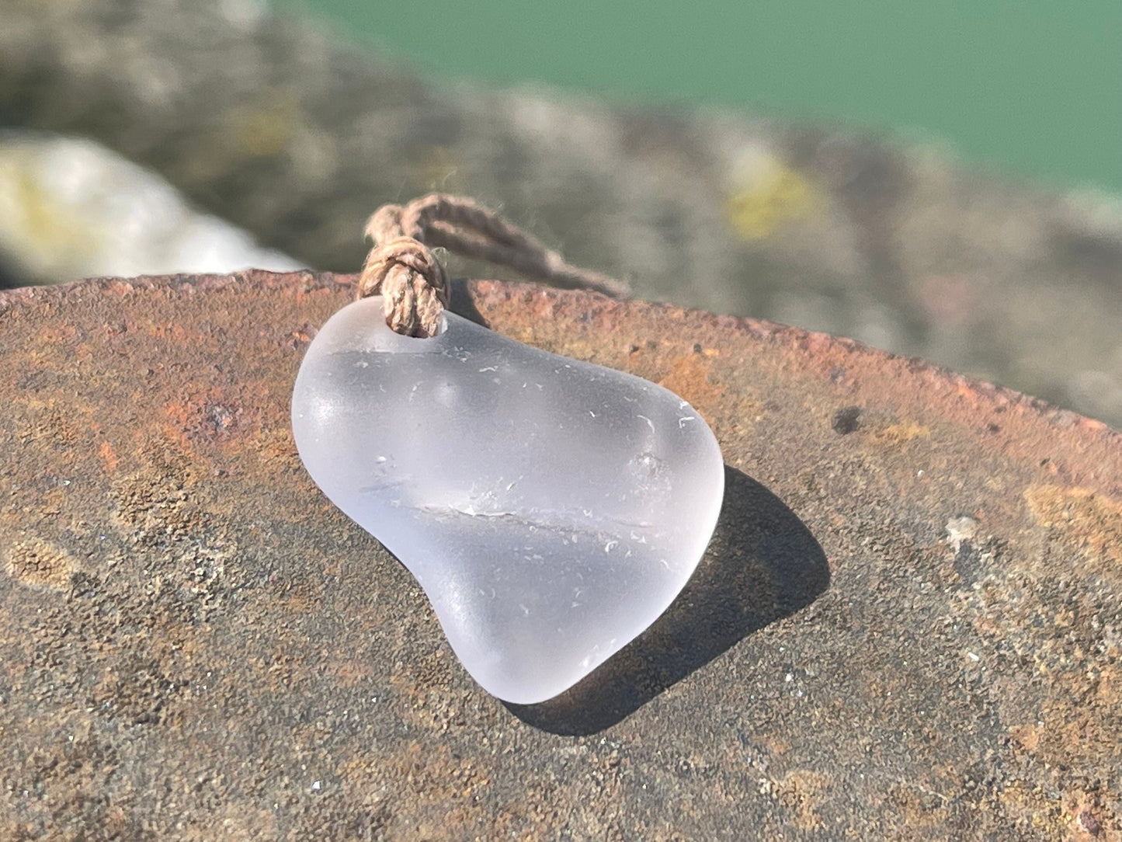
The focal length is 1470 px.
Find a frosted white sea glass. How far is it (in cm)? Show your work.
Pixel: (511, 489)
Edge pixels: (309, 355), (675, 594)
Size in the image = sqrt((675 - 309)^2 + (594 - 355)^2) = 437 px
Physical size: about 2.8 cm
Distance from the camera = focal length * physical size / size in the image = 1470 * 2.8 / 437 = 9.4 cm
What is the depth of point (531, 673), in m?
0.091
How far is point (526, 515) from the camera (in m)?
0.093
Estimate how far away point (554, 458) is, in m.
0.094
